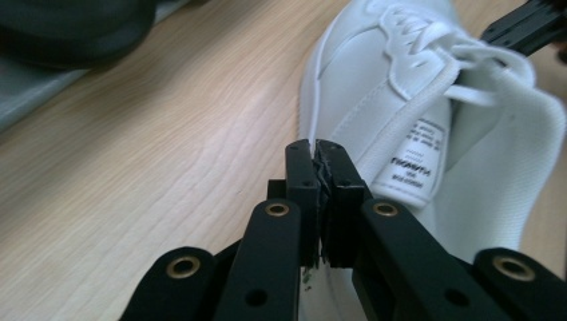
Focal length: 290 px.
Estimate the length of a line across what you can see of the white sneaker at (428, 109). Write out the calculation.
Real size ≈ 14.8 cm
Opposite edges: (327, 31), (536, 193)
Size in the image = sqrt((536 - 327)^2 + (193 - 31)^2) = 264 px
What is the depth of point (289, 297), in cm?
4.9
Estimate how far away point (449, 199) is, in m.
0.135
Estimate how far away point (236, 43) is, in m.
0.219
